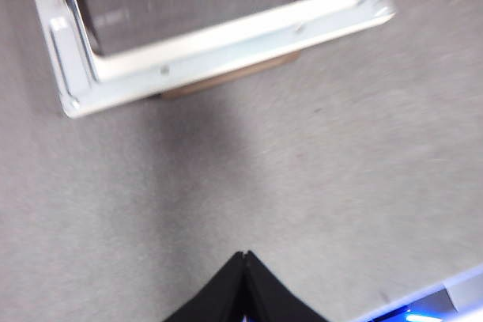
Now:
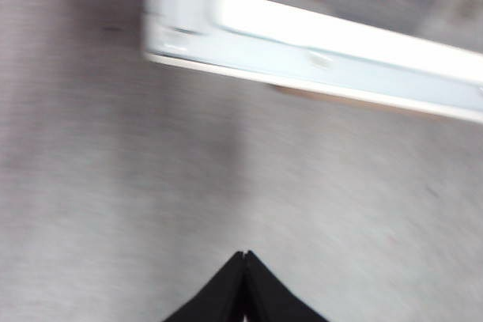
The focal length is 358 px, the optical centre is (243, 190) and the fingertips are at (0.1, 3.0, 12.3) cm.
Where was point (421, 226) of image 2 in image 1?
[319, 137]
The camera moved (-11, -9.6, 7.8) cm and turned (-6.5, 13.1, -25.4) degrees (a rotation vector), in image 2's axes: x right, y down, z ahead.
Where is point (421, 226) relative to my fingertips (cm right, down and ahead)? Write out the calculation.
Match in image 1: (319, 137)
Lens distortion: small
With the camera's turn undone = (319, 137) rotated by (6.5, -13.1, 25.4) degrees = (263, 118)
Shift in x = 263 − 421 = -158 px
Pixels from centre = 263 − 243 = 20 px
Depth = (focal length × move right − pixels from centre × move ahead) / shift = (358 × (-11) − 20 × 7.8) / (-158) = (-3938 − 156) / (-158) = -4094 / (-158) = 25.9 cm
Right of the camera = (x − centre x) × depth / focal length = (421 − 243) × 25.9 / 358 = 12.9 cm
Down from the camera = (y − centre y) × depth / focal length = (226 − 190) × 25.9 / 358 = 2.6 cm
Offset = (right, down, depth) − fingertips = (12.9, 2.6, 25.9) − (0.1, 3.0, 12.3) = (12.8, -0.4, 13.6) cm
Is that point where the fingertips would close? no
